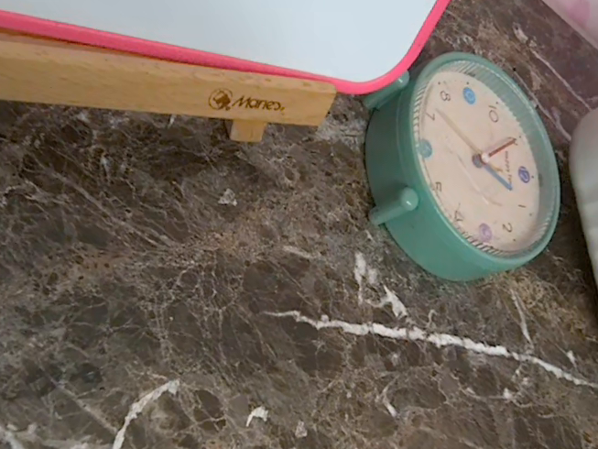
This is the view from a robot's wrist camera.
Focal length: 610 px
camera depth of the spot at [152, 59] (m):
0.242
closer to viewer the spot at [374, 265] vs the spot at [286, 388]:
spot at [286, 388]
the spot at [391, 104] or the spot at [497, 41] farther away:
spot at [497, 41]
the spot at [374, 361] z-depth (m):
0.326
the spot at [23, 348] camera range (m):
0.238
